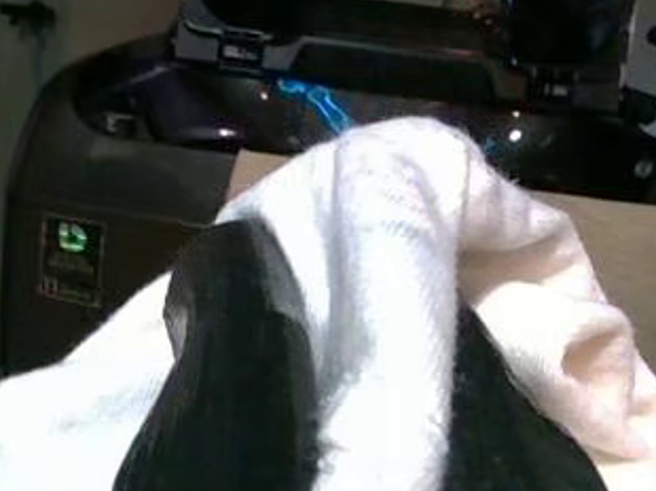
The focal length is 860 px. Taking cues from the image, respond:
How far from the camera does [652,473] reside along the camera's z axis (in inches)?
3.81

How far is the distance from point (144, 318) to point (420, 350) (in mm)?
50

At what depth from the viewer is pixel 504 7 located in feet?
2.966

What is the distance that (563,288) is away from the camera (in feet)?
0.313

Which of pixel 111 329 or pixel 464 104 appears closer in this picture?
pixel 111 329

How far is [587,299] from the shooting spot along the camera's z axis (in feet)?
0.312

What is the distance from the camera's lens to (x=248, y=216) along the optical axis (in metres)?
0.091

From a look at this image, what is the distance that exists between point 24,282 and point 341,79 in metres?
0.412

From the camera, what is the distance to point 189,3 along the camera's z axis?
2.863 ft

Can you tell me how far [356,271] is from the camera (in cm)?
7.0

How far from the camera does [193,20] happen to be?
868 millimetres

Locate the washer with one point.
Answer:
(134, 189)

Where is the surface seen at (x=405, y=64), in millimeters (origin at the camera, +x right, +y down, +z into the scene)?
(77, -184, 876)

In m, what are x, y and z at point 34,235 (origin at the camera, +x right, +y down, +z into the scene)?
(-0.204, -0.007, 0.582)

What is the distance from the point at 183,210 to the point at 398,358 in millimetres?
495

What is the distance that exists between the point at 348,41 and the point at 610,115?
267 mm

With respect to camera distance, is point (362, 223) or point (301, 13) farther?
point (301, 13)

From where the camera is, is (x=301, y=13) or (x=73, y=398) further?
(x=301, y=13)
